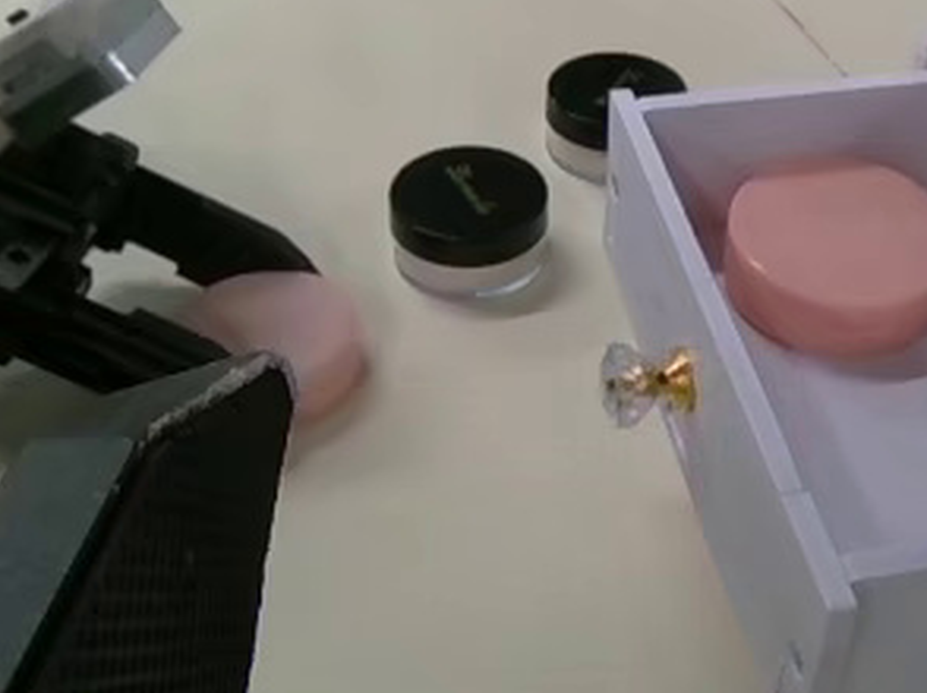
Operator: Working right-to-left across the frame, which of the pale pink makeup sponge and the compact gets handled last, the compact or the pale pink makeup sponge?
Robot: the compact
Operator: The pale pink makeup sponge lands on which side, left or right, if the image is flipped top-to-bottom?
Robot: right
